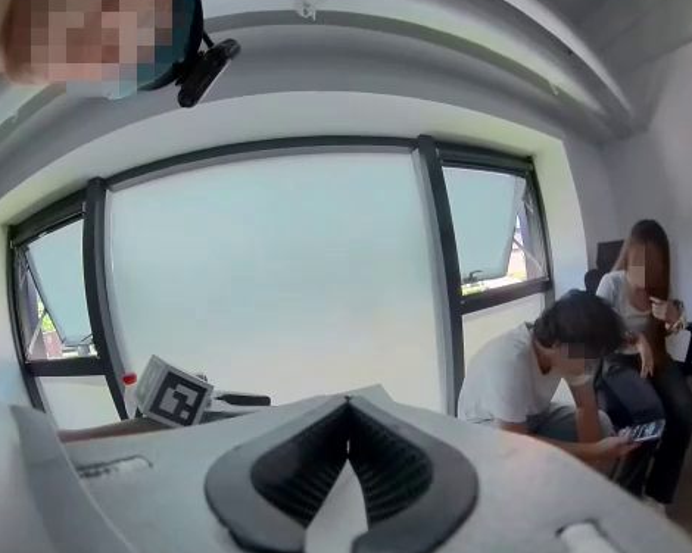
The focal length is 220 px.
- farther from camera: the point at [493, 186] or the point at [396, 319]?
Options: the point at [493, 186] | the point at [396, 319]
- the point at [493, 186]
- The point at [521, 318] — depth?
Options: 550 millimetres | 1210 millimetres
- 1210 millimetres
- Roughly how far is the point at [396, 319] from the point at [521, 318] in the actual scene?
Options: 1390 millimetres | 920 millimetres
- 920 millimetres
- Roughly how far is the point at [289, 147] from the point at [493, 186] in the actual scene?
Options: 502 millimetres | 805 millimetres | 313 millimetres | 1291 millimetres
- 1291 millimetres
